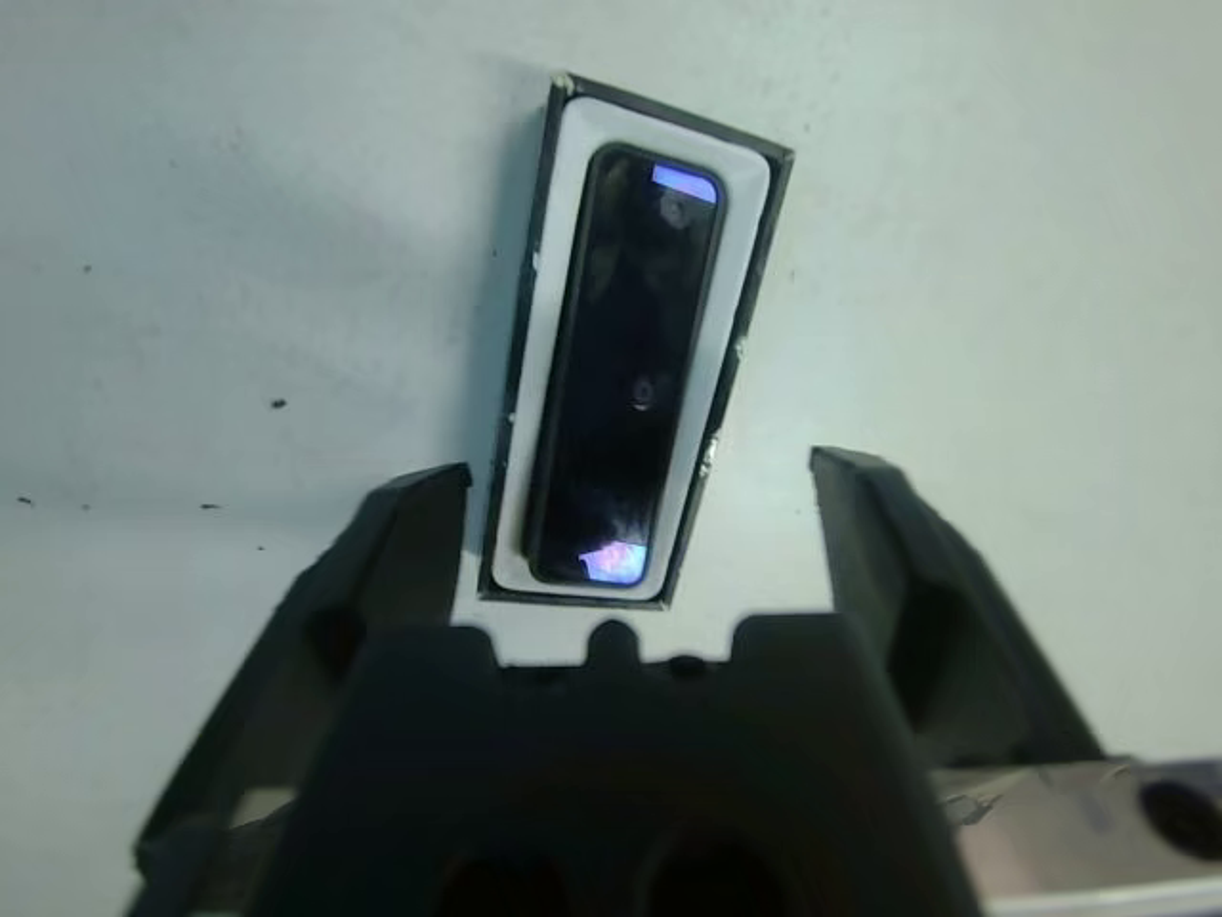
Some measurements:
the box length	10.7 centimetres.
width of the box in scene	4.7 centimetres.
